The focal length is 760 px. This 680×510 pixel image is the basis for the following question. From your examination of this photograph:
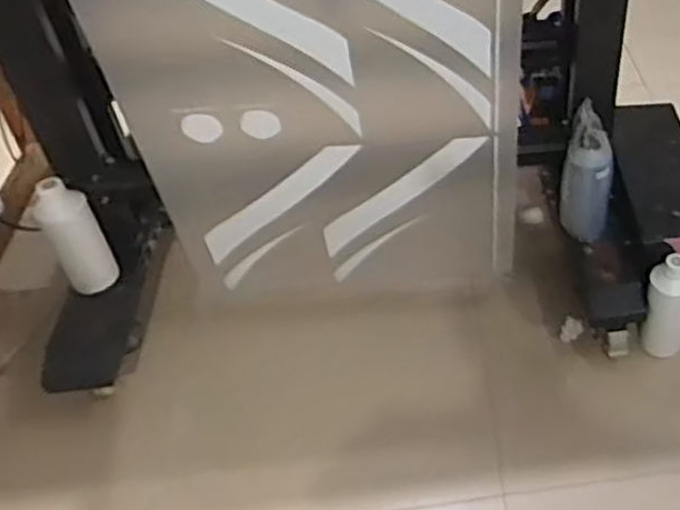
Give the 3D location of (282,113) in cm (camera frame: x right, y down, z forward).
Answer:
(-8.0, -22.3, 121.8)

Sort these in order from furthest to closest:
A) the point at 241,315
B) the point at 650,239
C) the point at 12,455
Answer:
the point at 241,315 → the point at 12,455 → the point at 650,239

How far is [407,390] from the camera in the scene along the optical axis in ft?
5.18

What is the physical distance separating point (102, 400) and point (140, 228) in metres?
0.34

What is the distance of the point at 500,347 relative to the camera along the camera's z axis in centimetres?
157.1

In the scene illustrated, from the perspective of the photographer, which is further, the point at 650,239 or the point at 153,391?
the point at 153,391

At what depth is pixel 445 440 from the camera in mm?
1536

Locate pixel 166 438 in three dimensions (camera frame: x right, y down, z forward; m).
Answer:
(-0.298, 0.329, 1.557)

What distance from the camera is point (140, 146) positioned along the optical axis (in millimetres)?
1280

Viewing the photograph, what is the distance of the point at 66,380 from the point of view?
146.2cm

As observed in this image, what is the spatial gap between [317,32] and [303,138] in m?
0.21

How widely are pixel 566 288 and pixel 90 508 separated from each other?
0.95m

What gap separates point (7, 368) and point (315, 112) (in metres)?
0.90

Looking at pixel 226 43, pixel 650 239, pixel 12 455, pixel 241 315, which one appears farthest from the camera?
pixel 241 315

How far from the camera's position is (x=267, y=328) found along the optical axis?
1.70m

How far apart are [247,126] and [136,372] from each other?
25.39 inches

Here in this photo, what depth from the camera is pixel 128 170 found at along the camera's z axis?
1.61 m

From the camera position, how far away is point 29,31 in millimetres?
1358

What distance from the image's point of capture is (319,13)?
107.1cm

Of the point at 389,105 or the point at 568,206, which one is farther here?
the point at 568,206

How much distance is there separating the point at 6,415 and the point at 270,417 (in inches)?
19.09

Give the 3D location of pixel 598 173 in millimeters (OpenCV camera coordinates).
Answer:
(495, -154, 1385)

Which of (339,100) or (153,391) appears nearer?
(339,100)
